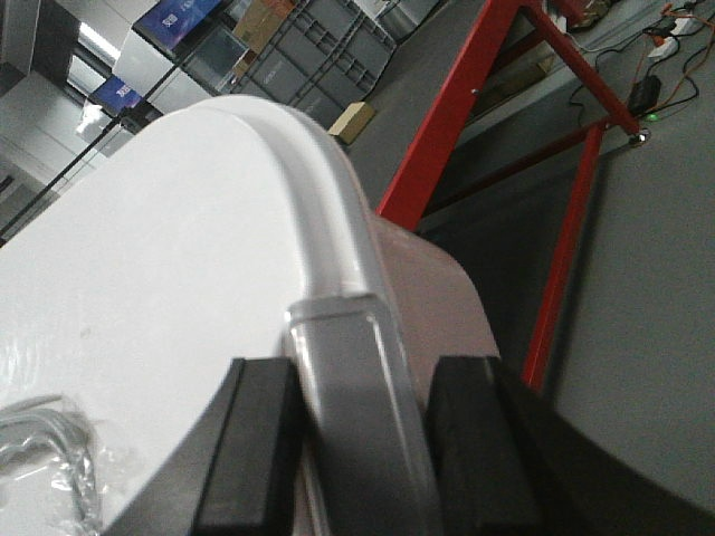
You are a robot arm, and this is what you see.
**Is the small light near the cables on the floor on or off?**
The small green light by the cables is on.

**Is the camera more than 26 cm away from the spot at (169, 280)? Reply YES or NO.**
NO.

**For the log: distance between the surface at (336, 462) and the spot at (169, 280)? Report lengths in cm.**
The surface at (336, 462) and the spot at (169, 280) are 7.6 cm apart.

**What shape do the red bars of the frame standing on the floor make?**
The straight red bars meet at an angle, forming a triangular shape.

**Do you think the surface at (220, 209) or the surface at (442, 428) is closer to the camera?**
Of the surface at (220, 209) and the surface at (442, 428), nearest the camera position is the surface at (442, 428).

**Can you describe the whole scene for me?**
Dark gripper fingers are close to a grey strip at the edge of a large white object with rounded edges. Behind it, a red metal frame stands on a grey floor with some tangled cables nearby. Boxes and other equipment are visible in the background, and the whole view is tilted.

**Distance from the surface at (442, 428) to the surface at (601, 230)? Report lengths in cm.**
The segment joining the surface at (601, 230) and the surface at (442, 428) has a length of 179.7 cm.

